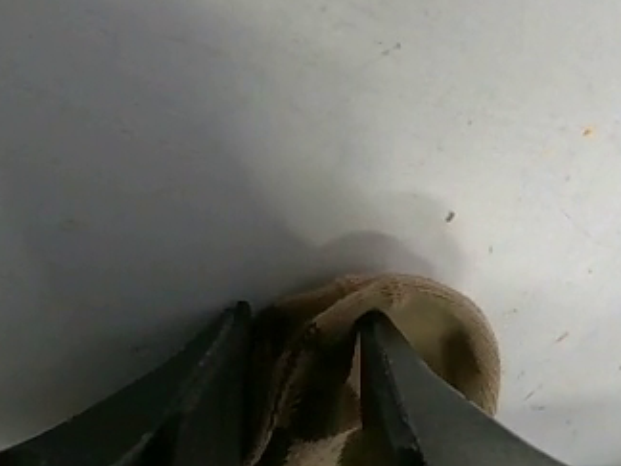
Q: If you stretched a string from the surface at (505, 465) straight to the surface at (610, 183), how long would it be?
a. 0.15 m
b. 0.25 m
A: a.
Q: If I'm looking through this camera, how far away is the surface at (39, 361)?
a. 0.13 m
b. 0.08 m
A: a.
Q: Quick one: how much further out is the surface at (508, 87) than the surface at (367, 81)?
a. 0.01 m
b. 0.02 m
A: b.
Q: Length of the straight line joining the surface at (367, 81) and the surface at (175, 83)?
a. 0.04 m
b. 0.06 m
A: a.
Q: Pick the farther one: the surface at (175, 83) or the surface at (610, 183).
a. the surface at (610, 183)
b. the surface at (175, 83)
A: a.
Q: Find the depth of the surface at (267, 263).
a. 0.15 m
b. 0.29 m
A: a.
